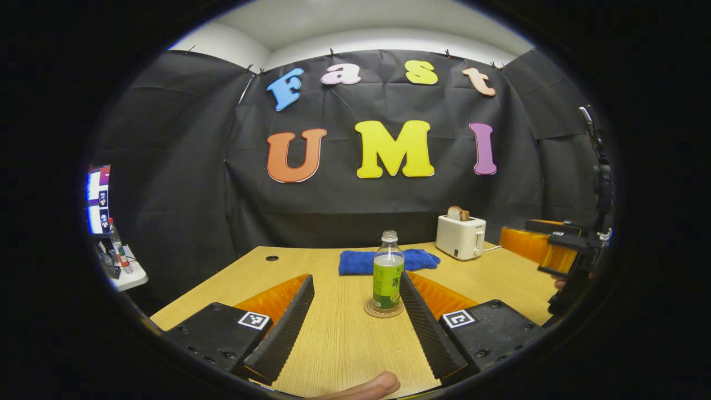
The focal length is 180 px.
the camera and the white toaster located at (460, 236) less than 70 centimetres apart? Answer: yes
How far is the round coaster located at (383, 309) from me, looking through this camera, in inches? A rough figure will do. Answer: 12 inches
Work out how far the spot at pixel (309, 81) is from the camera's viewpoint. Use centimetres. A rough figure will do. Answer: 72 centimetres
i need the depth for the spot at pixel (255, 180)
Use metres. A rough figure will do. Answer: 0.71 metres
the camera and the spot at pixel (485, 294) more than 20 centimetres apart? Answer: yes
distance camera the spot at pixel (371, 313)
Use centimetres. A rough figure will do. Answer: 30 centimetres
